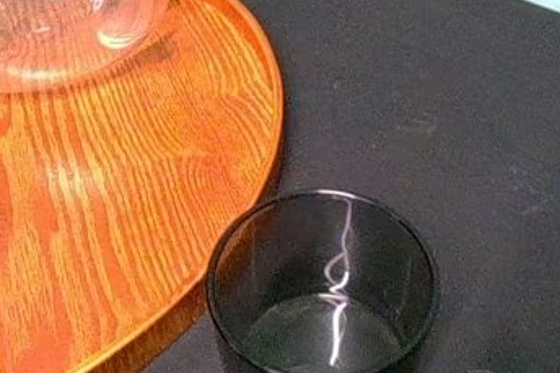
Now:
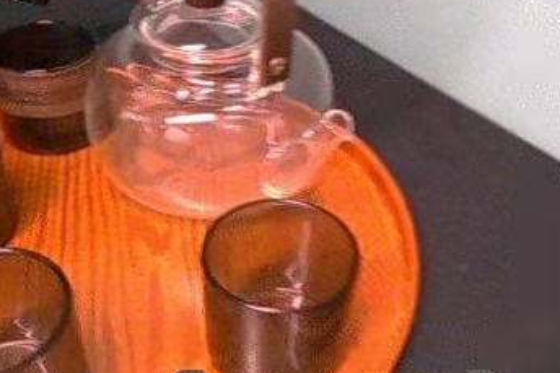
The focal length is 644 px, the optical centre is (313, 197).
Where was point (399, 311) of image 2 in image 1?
[270, 140]
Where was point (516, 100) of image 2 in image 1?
out of view
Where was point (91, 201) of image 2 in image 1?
out of view
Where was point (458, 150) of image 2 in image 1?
out of view
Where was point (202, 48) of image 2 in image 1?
out of view
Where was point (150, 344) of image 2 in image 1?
out of view
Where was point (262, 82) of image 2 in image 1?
out of view
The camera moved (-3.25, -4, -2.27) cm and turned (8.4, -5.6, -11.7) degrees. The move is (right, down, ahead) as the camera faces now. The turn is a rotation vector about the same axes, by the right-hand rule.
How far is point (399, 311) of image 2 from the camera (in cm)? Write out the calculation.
In image 1: (270, 140)
Lens distortion: small
With the camera's turn undone = (270, 140) rotated by (-8.4, 5.6, 11.7) degrees = (336, 233)
Parallax in y = 233 - 311 = -78 px
Pixels from centre = 233 - 197 = 36 px
Depth = (focal length * move down - pixels from centre * move ahead) / parallax = (644 * (-4) - 36 * (-2.27)) / (-78) = (-2576 - (-81.72)) / (-78) = -2494.28 / (-78) = 32.0 cm
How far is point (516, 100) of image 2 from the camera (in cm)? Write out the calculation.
In image 1: out of view, so can't triangulate
Depth ~ 45.8 cm
